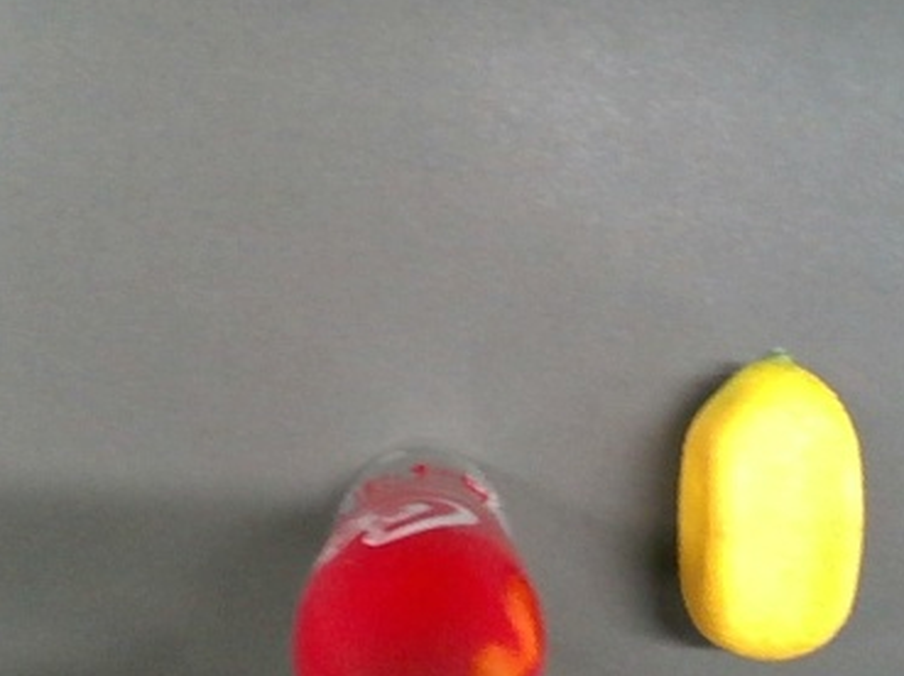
If a photographer sorted just the bottle at <417, 620> and the lemon into near and far layers, would the bottle at <417, 620> go in the background or the foreground? Format: JSON
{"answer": "the foreground"}
Is the list [the bottle at <417, 620>, the lemon] already sorted by image x from smallest to largest, with x growing rightward? Format: JSON
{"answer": "yes"}
A hand sweeping in sideways from the left side of the frame would come level with which one first, the lemon or the bottle at <417, 620>? Format: JSON
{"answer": "the bottle"}
If you pan a magnifier upward starting at the photo's bottom edge, which of the bottle at <417, 620> or the lemon does it pass over first? Format: JSON
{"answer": "the bottle"}
If the lemon and the bottle at <417, 620> swapped places, would the lemon end up farther from the camera than it is now? Format: JSON
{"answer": "no"}
